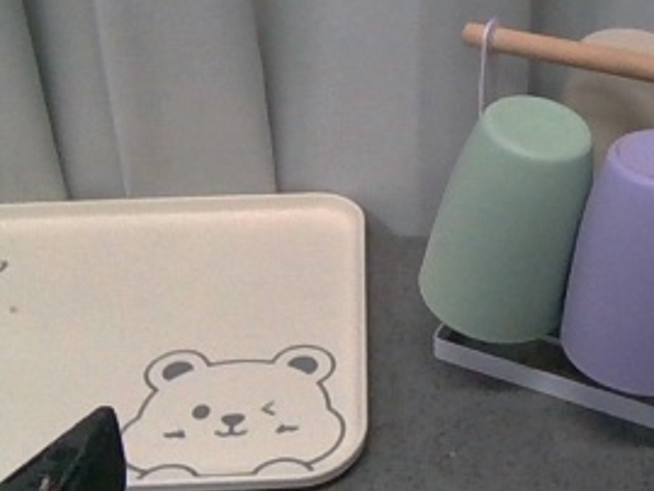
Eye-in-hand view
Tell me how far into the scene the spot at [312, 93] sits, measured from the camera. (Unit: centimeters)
The spot at [312, 93] lies at roughly 63.3 cm from the camera.
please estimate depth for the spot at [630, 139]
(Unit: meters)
The spot at [630, 139] sits 0.426 m from the camera.
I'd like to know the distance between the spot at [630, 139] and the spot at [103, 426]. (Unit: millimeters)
distance from the spot at [630, 139] to the spot at [103, 426] is roughly 370 mm
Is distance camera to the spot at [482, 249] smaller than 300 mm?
No.
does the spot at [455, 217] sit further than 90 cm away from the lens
No.
